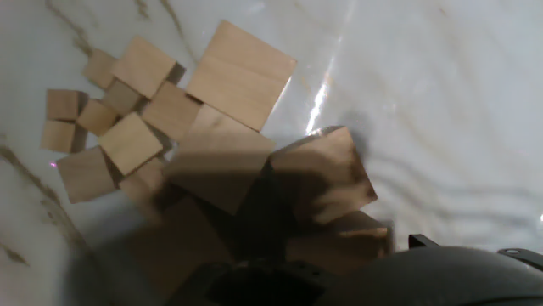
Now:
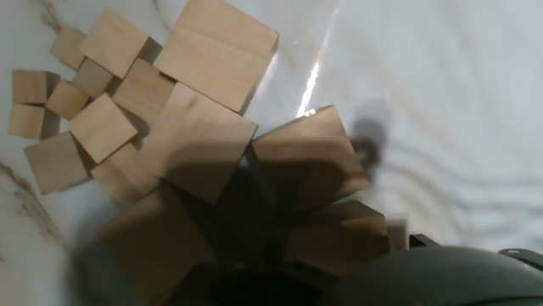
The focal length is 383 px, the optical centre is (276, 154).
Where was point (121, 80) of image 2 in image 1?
[149, 100]
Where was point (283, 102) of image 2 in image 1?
[295, 120]
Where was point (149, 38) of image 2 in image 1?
[176, 63]
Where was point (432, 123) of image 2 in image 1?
[431, 142]
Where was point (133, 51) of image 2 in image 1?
[161, 74]
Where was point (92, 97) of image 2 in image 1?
[121, 115]
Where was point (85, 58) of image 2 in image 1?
[115, 79]
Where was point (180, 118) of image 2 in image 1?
[205, 136]
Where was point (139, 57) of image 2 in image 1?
[167, 80]
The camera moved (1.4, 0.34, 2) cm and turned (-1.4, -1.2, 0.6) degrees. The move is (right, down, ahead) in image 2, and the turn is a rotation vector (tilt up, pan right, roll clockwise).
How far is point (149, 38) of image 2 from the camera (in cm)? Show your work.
Match in image 1: (176, 63)
Lens distortion: small
Without the rotation = (176, 63) rotated by (1.4, 1.2, -0.6) degrees = (183, 55)
Parallax in x = 183 - 149 = 34 px
Pixels from centre = 183 - 276 = -93 px
Depth = (focal length * move right - pixels from centre * move ahead) / parallax = (383 * 1.4 - (-93) * 2) / 34 = (536.2 - (-186)) / 34 = 722.2 / 34 = 21.2 cm
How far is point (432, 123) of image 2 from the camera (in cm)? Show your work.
Match in image 1: (431, 142)
Lens distortion: small
Without the rotation = (431, 142) rotated by (1.4, 1.2, -0.6) degrees = (440, 131)
Parallax in x = 440 - 432 = 8 px, too small to triangulate
Depth ~ 25.7 cm
